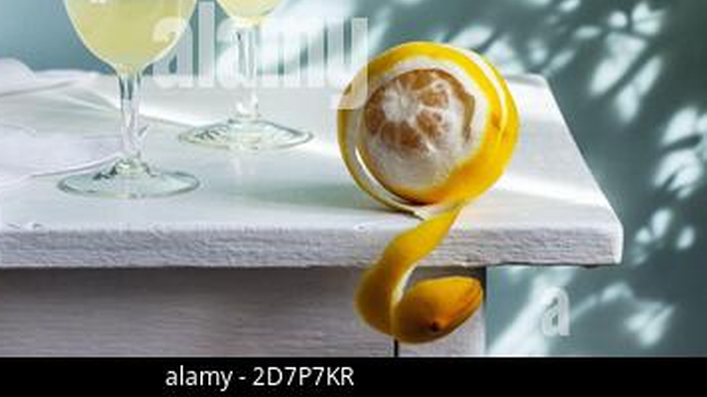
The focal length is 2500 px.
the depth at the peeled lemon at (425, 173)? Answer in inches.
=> I'd say 37 in.
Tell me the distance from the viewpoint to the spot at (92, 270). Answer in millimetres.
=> Somewhere near 944 mm.
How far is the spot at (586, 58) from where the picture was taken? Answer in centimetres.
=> 127 cm, roughly.
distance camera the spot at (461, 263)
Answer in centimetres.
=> Approximately 93 cm.
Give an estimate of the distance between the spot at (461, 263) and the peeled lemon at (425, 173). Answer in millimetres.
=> About 36 mm apart.
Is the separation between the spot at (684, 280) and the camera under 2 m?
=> Yep
